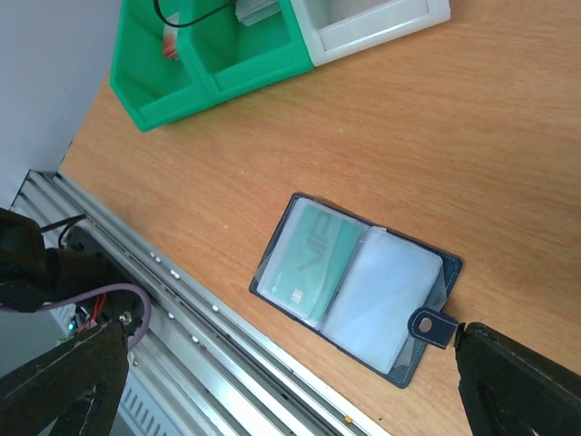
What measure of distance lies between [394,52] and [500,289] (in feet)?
0.74

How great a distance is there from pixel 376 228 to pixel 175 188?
25.5 cm

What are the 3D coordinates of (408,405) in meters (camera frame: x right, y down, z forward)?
(0.086, 0.136, 0.254)

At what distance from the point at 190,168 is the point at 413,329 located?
30.8 cm

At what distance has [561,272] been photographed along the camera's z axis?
0.23 meters

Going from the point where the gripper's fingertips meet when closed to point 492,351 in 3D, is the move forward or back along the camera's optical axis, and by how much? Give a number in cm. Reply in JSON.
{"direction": "back", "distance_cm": 1.9}

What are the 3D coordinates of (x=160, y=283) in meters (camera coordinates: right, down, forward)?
(-0.147, 0.079, 0.411)

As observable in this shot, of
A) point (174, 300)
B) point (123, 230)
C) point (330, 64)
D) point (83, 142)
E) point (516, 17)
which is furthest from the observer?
point (83, 142)

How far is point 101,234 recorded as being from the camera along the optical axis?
0.47 m

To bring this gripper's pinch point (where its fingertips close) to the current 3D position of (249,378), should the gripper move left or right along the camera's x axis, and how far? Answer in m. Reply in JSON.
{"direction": "left", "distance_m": 0.036}

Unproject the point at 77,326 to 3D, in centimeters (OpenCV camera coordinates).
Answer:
(-26.2, 13.9, 44.1)

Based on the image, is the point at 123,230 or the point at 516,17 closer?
the point at 516,17

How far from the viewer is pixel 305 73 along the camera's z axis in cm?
37.5

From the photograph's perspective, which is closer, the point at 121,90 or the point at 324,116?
the point at 324,116

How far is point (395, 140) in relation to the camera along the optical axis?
0.31 meters

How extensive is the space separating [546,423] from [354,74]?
1.086 ft

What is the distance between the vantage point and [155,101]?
41.6 centimetres

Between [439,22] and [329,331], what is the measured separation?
0.27 m

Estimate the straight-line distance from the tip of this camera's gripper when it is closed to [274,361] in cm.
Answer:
24.3

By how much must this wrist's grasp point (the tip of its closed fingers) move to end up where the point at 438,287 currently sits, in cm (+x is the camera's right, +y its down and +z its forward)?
(10.7, 1.8, 15.9)

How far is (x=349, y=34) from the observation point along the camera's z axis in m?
0.31

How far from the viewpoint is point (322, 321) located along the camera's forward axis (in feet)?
0.95

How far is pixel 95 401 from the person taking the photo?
0.271 feet

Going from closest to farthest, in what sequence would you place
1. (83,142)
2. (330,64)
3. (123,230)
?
1. (330,64)
2. (123,230)
3. (83,142)

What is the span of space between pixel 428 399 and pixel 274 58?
1.034ft

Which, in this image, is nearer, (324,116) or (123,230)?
(324,116)

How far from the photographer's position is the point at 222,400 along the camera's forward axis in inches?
12.93
